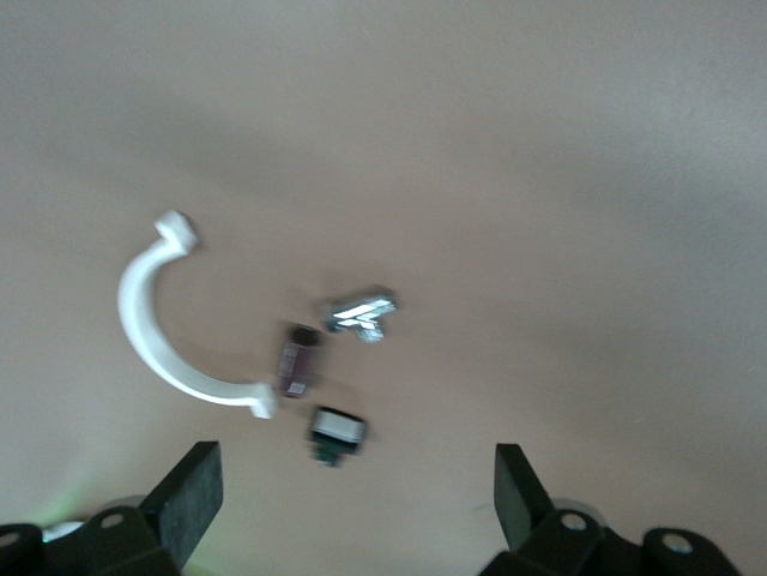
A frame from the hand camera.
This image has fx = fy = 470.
Prompt: A puck slides from the white curved clip at pixel (140, 322) horizontally toward the left border of the image. Will it go over the image's central vertical line?
Response: no

Prompt: Because of the white curved clip at pixel (140, 322), which side of the frame is the safe lane, left or right?
Response: right

